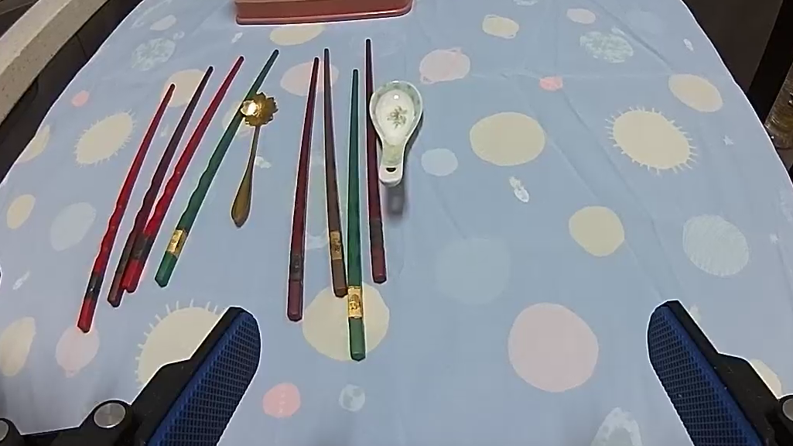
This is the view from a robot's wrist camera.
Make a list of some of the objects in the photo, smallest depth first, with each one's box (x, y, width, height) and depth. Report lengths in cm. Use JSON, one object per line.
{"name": "red chopstick", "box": [287, 57, 33, 264], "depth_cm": 24.3}
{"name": "green chopstick", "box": [155, 49, 124, 238], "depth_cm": 25.0}
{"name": "red chopstick", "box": [124, 57, 120, 234], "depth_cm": 25.2}
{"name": "green chopstick", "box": [344, 69, 22, 292], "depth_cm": 27.1}
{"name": "gold metal spoon", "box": [231, 93, 46, 134], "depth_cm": 33.8}
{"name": "white ceramic spoon", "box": [369, 81, 53, 105], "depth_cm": 34.1}

